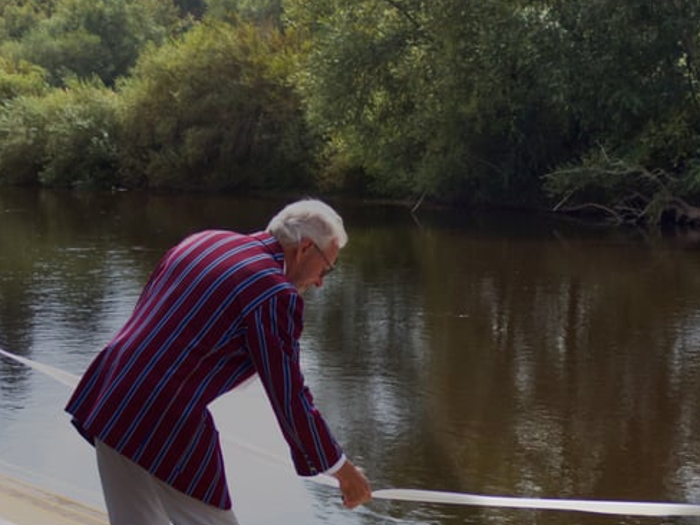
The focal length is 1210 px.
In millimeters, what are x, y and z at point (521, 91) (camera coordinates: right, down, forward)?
(4244, -4249, 30131)

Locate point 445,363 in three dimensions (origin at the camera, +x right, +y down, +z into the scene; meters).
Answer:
(1.00, 1.06, 12.72)

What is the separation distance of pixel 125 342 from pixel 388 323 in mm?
11451

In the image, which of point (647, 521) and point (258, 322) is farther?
point (647, 521)

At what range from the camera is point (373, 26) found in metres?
31.1

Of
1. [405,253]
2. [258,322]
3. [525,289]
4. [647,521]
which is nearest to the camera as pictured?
[258,322]

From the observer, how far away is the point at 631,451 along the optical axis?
378 inches

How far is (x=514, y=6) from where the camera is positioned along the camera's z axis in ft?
96.8

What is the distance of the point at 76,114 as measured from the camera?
4082 cm

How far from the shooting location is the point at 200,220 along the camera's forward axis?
93.8 feet

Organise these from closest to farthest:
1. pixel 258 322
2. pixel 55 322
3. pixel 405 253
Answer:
pixel 258 322 < pixel 55 322 < pixel 405 253

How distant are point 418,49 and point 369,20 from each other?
152 cm

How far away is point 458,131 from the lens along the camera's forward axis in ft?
102

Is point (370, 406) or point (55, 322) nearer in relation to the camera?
point (370, 406)

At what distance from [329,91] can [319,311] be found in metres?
16.0

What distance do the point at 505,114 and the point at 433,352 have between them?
18781 mm

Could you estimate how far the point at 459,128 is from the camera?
31144 millimetres

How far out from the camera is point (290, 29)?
37.7 meters

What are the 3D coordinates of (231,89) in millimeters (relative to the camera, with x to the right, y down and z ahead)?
(-3709, -5419, 37772)

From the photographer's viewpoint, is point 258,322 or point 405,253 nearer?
point 258,322

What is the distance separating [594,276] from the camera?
19788mm

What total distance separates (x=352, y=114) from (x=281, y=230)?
92.2ft

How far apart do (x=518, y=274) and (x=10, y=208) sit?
16.9 m
